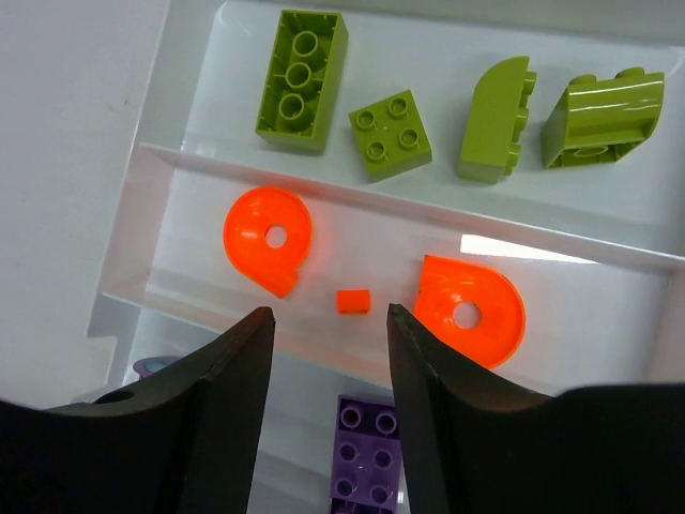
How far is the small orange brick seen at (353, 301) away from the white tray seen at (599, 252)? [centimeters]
Approximately 11.3 cm.
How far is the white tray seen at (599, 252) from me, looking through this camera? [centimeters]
Approximately 18.3 cm.
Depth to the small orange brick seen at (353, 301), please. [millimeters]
Approximately 212 mm.
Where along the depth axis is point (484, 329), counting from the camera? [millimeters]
Approximately 189 mm.
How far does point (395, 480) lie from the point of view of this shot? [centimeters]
Approximately 18.7 cm.
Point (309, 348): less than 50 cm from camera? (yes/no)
Yes.
